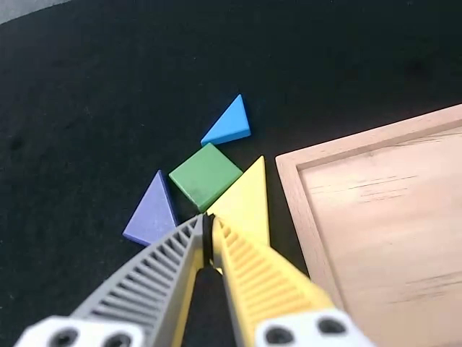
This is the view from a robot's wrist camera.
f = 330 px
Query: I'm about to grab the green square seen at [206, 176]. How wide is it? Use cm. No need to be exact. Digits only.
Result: 3
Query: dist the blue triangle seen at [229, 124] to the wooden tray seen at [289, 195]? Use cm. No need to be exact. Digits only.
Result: 6
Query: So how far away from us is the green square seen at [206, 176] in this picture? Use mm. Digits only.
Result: 200
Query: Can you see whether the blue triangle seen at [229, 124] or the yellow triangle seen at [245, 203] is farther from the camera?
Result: blue triangle
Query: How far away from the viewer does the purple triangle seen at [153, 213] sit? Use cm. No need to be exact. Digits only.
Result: 20
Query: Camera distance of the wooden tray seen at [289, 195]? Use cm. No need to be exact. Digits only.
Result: 19
